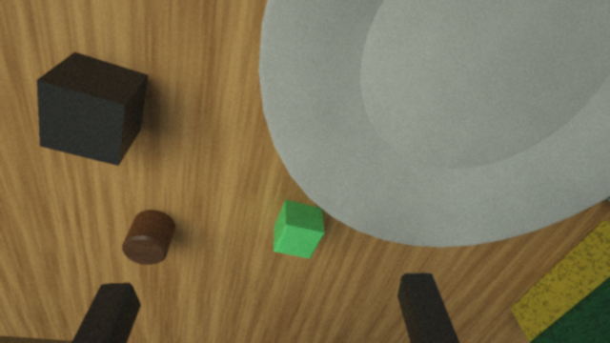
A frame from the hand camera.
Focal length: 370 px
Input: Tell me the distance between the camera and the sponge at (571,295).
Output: 10.1 in
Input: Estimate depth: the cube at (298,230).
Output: 8.1 in
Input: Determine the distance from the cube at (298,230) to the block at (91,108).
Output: 4.6 in
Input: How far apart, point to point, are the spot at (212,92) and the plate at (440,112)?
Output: 4.6 in
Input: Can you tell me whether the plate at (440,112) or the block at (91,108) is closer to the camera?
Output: The block
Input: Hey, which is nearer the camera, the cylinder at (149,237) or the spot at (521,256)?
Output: The cylinder at (149,237)
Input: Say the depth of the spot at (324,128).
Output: 7.1 in
